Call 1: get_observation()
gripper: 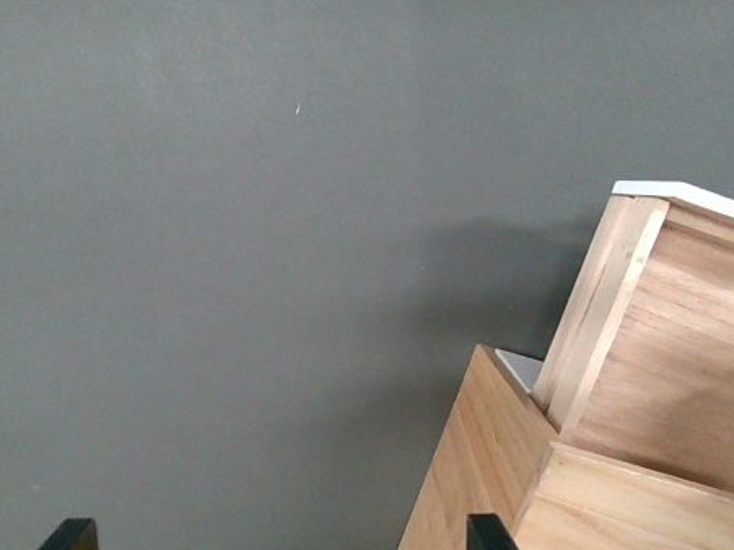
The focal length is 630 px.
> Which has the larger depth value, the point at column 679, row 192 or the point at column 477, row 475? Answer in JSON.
{"result": "point at column 477, row 475"}
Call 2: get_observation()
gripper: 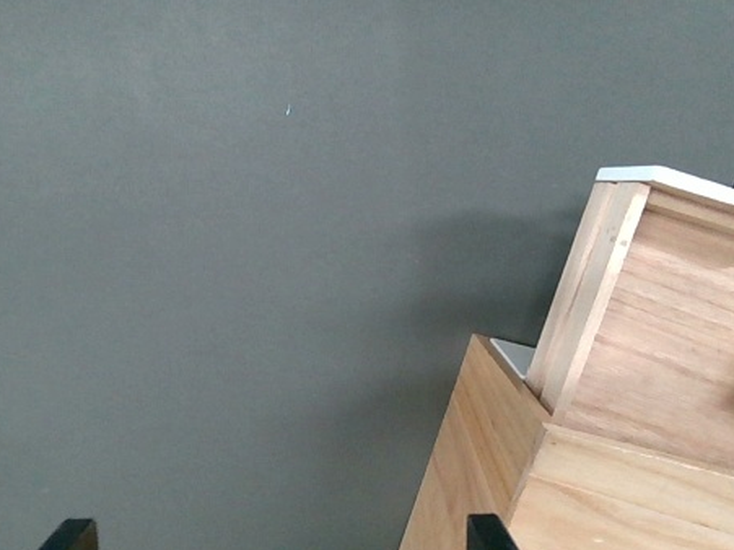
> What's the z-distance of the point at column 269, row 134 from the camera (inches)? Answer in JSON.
{"result_in": 21.1}
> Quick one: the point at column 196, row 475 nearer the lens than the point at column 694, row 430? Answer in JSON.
{"result": false}
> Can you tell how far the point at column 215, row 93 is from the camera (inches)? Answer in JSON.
{"result_in": 20.8}
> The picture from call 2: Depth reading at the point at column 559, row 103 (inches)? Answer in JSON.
{"result_in": 21.4}
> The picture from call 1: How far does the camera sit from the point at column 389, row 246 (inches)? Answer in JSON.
{"result_in": 21.5}
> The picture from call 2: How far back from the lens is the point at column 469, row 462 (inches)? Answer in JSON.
{"result_in": 19.0}
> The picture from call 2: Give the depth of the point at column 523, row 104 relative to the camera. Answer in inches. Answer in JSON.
{"result_in": 21.4}
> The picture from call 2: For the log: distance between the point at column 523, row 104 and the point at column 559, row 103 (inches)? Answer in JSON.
{"result_in": 1.2}
